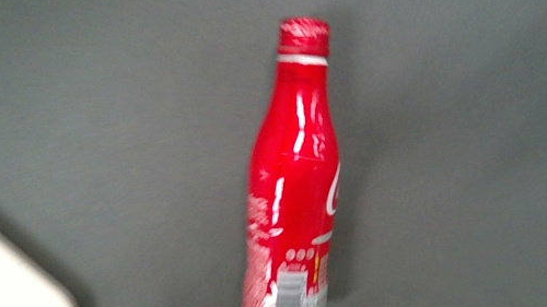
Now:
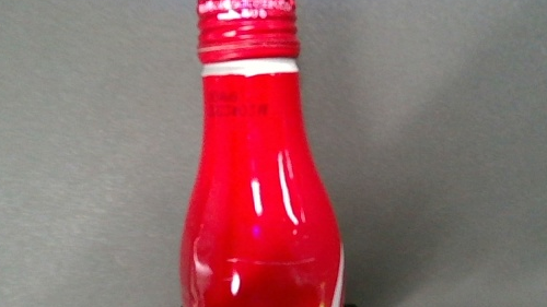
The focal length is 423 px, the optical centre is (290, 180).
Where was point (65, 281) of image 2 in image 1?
[163, 171]
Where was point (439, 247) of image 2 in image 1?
[391, 172]
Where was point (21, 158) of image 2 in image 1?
[150, 92]
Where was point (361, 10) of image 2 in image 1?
[360, 29]
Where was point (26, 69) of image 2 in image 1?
[163, 39]
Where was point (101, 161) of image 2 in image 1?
[198, 99]
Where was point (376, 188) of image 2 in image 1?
[358, 133]
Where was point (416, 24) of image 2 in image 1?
[390, 41]
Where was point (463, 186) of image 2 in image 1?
[408, 137]
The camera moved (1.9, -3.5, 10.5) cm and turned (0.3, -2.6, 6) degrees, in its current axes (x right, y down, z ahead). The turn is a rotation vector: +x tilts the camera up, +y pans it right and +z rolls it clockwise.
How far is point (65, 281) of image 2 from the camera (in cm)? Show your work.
In image 1: (163, 171)
Lens distortion: small
With the camera's turn undone = (163, 171) rotated by (-0.3, 2.6, -6) degrees = (184, 185)
Disparity in x = 184 - 65 = 119 px
Pixels from centre = 184 - 290 = -106 px
Depth = (focal length * move right - pixels from centre * move ahead) / disparity = (423 * 1.9 - (-106) * 10.5) / 119 = (803.7 - (-1113)) / 119 = 1916.7 / 119 = 16.1 cm
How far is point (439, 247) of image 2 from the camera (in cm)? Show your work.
In image 1: (391, 172)
Lens distortion: small
With the camera's turn undone = (391, 172) rotated by (-0.3, 2.6, -6) degrees = (410, 162)
Disparity in y = 162 - 247 = -85 px
Pixels from centre = 162 - 180 = -18 px
Depth = (focal length * move down - pixels from centre * move ahead) / disparity = (423 * (-3.5) - (-18) * 10.5) / (-85) = (-1480.5 - (-189)) / (-85) = -1291.5 / (-85) = 15.2 cm
